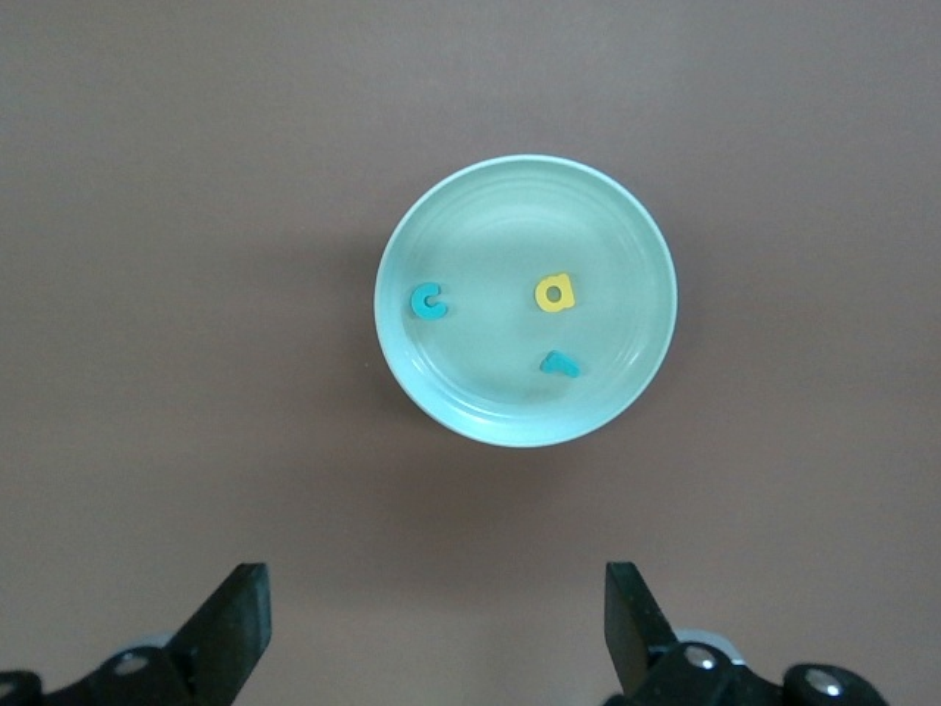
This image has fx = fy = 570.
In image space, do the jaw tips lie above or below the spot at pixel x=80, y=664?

above

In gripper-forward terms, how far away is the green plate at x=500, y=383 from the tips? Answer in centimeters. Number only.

24.9

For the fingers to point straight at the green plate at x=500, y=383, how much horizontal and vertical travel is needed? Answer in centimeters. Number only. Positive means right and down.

[+2.8, -2.4]

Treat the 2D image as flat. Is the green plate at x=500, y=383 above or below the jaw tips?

above

